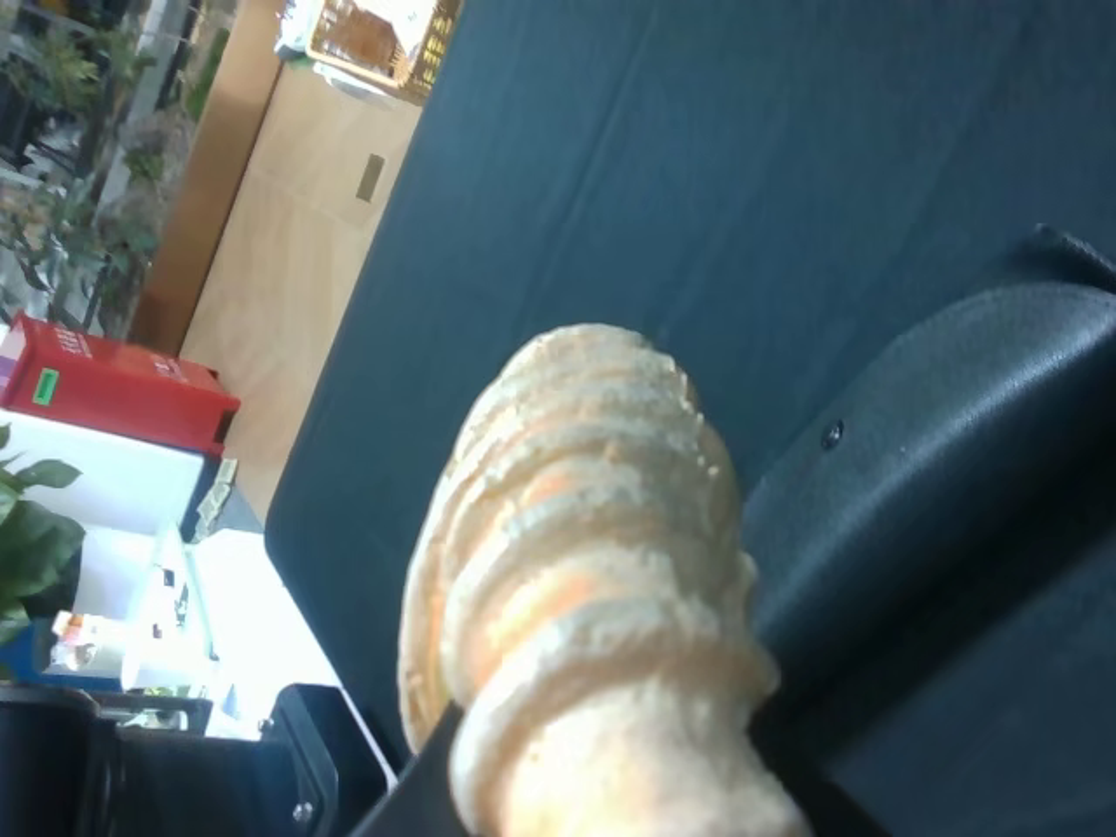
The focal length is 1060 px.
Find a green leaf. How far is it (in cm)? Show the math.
Pixel: (40, 539)
Edges: (41, 508), (41, 590)
Apparent size = 590 - 508 = 82 px
Physical size ≈ 17.1 cm
Depth = focal length * physical size / apparent size = 1060 * 17.1 / 82 = 221.0 cm
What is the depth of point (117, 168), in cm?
414.8
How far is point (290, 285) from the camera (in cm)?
297.0
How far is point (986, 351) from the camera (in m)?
0.28
